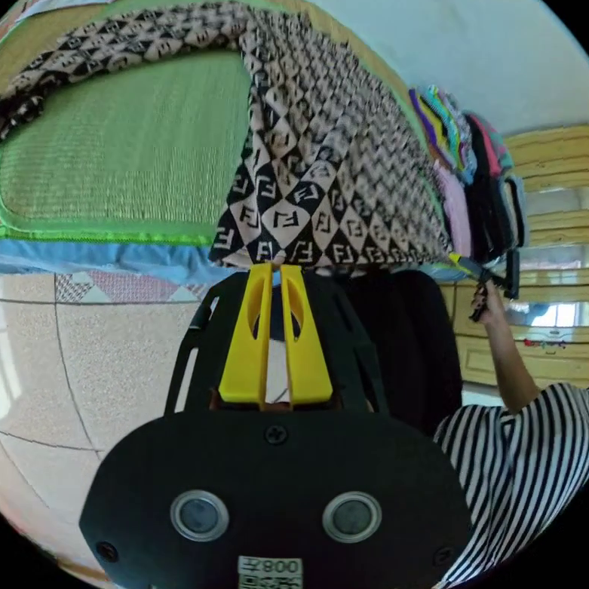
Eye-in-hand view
Q1. camera to the spot at pixel (142,260) distance pls
I need it in cm. Use a full sentence.
A1. The camera depth at the spot at pixel (142,260) is 19.8 centimetres.

Q2. What's the range from the camera to the spot at pixel (120,424) (cm)? Use a full sentence.
A2. The spot at pixel (120,424) is at a depth of 55.8 centimetres.

Q3. In this image, which is closer: the spot at pixel (166,118) or the spot at pixel (186,431)? Use a full sentence.
A3. From the camera's viewpoint, the closer of the spot at pixel (166,118) and the spot at pixel (186,431) is the spot at pixel (186,431).

Q4. Which of the two, the spot at pixel (459,302) or the spot at pixel (245,360), is further from the camera? Use a full sentence.
A4. Comparing how far the spot at pixel (459,302) and the spot at pixel (245,360) are from the camera, the farther is the spot at pixel (459,302).

Q5. I'm wondering how far the spot at pixel (115,246) is from the spot at pixel (245,360). I need it in cm. Use a full sentence.
A5. The spot at pixel (115,246) lies at a distance from the spot at pixel (245,360) of about 19.9 centimetres.

Q6. What depth does the camera see the spot at pixel (115,246) at (cm)? Use a full sentence.
A6. From the viewpoint of this photo, the spot at pixel (115,246) is 16.3 centimetres away.

